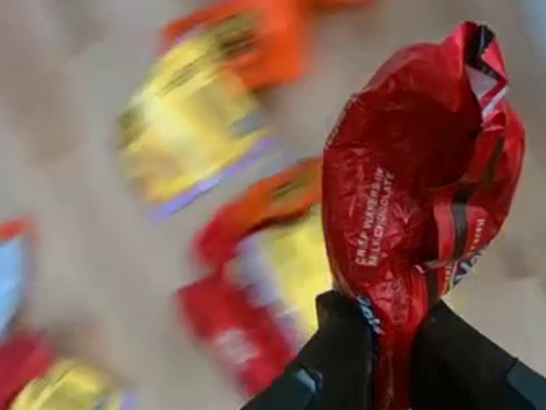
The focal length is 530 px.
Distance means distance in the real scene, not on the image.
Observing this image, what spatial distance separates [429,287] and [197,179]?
0.735ft

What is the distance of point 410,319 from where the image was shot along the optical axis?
0.088 m

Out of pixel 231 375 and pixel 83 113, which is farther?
pixel 83 113

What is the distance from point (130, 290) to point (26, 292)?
68 mm

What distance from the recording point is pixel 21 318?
0.330 meters

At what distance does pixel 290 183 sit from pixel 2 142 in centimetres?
18.9

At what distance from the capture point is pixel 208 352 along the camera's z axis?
0.291m

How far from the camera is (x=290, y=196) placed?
0.868 ft

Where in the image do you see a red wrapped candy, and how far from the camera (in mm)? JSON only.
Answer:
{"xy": [418, 187], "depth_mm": 85}

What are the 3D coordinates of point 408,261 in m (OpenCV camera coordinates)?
(0.023, 0.009, 0.088)

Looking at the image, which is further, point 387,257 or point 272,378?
point 272,378

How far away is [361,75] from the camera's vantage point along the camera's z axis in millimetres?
279

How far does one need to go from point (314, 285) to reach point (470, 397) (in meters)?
0.182

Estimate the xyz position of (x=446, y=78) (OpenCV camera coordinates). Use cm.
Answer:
(2.6, -1.9, 7.8)

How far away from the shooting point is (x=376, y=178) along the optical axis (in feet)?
0.282

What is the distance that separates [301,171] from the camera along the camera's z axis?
10.61 inches

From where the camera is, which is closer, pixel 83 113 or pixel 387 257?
pixel 387 257

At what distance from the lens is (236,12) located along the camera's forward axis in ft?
0.919
